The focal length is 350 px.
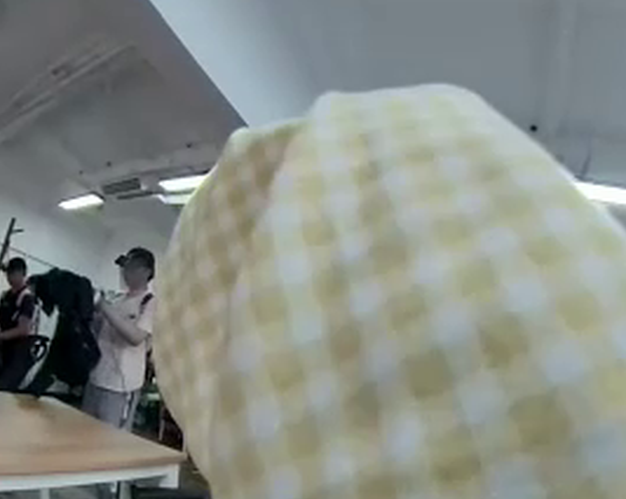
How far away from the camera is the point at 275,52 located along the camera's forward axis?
1785mm

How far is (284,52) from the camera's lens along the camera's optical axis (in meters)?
1.841

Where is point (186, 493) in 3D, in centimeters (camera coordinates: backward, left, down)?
(-114.6, 52.1, 80.4)

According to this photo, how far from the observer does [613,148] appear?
89.56 inches

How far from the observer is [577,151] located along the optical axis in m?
2.478

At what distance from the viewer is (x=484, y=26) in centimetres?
209.7

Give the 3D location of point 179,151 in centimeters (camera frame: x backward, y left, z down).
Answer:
(-430.5, 150.4, -110.1)

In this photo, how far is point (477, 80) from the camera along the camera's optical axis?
2.482 meters

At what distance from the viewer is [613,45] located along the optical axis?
1701 millimetres

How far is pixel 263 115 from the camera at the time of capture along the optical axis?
178.0 centimetres

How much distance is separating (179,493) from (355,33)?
2.658 metres

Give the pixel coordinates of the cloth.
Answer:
[437,390]
